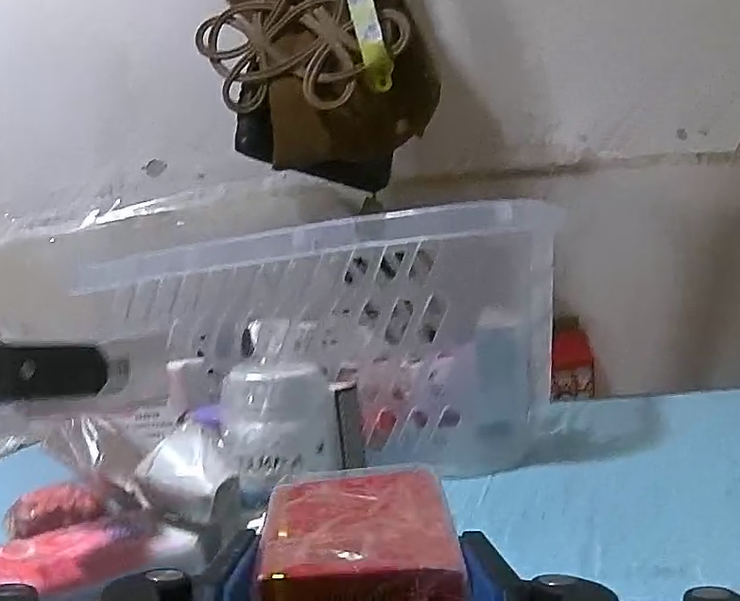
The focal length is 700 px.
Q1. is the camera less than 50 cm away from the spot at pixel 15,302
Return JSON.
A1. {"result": false}

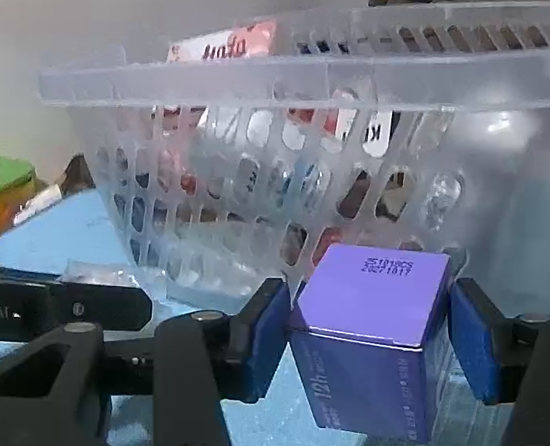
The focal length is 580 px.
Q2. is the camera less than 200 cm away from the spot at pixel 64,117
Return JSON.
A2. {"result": true}

